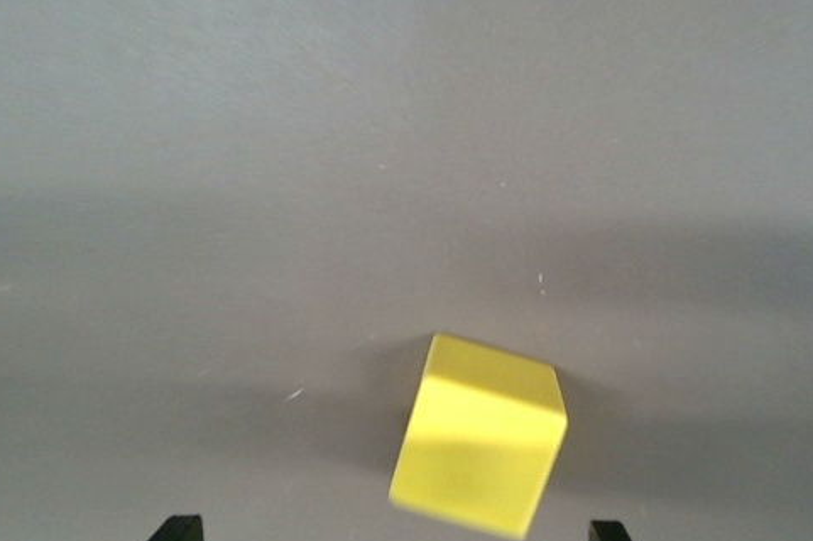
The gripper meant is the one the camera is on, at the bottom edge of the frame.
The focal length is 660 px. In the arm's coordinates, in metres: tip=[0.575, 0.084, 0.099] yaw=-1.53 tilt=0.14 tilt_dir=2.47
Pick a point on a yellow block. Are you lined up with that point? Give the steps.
Yellow block: at (479, 437)
Spot straight below the gripper: (427, 437)
Gap right in the picture ≈ 0.017 m
Gap up in the picture ≈ 0.000 m
Picture right, in the arm's axes = (cos(yaw), sin(yaw)) = (cos(-1.53), sin(-1.53)) = (0.041, -0.999)
Picture up, in the arm's axes = (-sin(yaw), cos(yaw)) = (0.999, 0.041)
Move = gap right × picture right + gap up × picture up = 0.017 × (0.041, -0.999) + 0.000 × (0.999, 0.041) = (0.001, -0.017) m
Goal = tip + move = (0.575, 0.084) + (0.001, -0.017) = (0.576, 0.067) m
Length of the move = √(0.001² + (-0.017)²) = 0.017 m
Lined up (within 0.02 m)? 0.017 < 0.02, so yes
